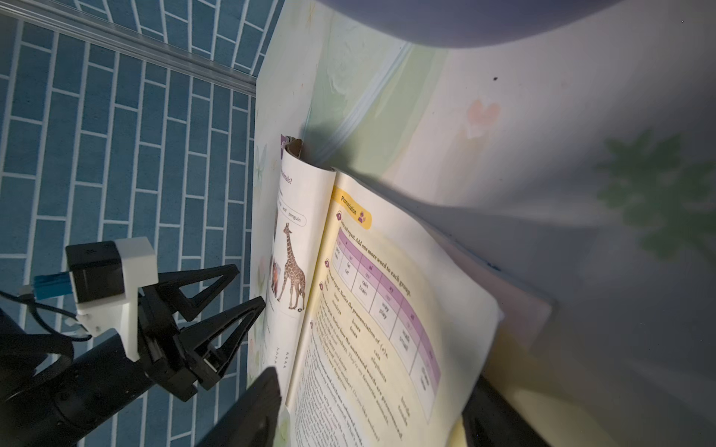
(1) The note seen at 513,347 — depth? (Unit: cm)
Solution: About 9.9 cm
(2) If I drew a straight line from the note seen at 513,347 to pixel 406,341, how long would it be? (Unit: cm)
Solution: About 5.2 cm
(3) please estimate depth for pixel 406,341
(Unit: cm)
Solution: About 13.5 cm
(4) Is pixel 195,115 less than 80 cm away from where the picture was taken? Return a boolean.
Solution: True
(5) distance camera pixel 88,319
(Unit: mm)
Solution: About 187 mm
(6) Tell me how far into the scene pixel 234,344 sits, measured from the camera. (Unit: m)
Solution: About 0.245 m
